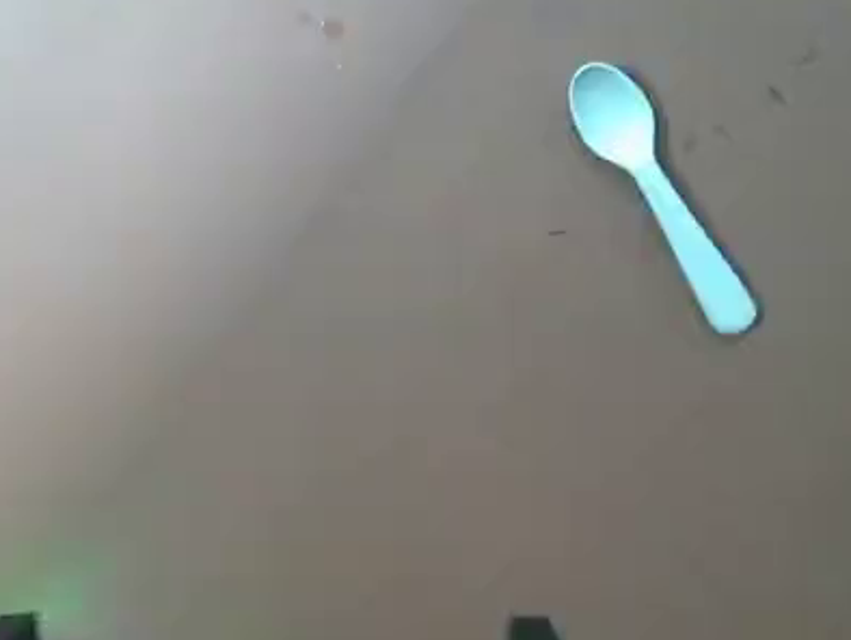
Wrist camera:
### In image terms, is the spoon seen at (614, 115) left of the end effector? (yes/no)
No.

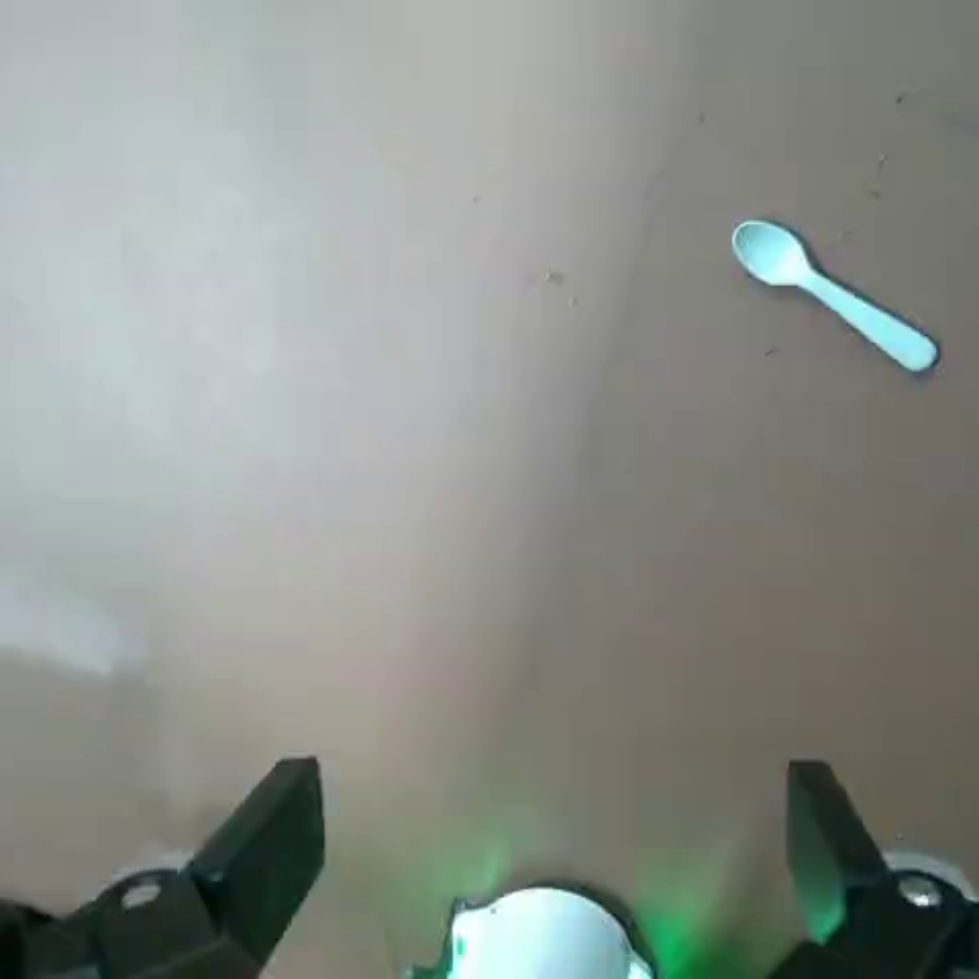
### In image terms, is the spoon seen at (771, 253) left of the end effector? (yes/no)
No.

